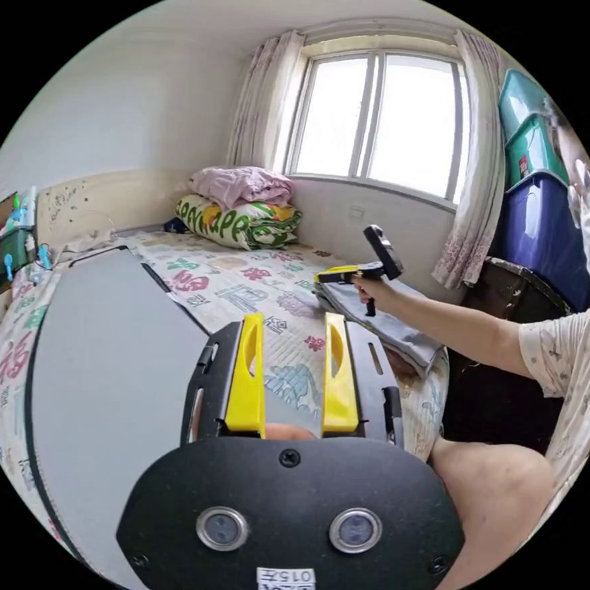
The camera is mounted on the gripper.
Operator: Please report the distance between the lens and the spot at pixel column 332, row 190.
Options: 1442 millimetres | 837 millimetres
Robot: 1442 millimetres
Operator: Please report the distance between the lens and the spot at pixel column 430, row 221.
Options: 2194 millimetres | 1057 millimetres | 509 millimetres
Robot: 1057 millimetres
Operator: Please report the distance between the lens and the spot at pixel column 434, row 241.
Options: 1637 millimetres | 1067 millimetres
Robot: 1067 millimetres
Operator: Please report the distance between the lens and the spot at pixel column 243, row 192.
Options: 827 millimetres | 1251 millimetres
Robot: 1251 millimetres
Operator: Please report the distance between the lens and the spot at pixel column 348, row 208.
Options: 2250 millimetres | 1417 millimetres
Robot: 1417 millimetres
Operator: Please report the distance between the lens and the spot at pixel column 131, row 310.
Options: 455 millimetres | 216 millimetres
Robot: 455 millimetres
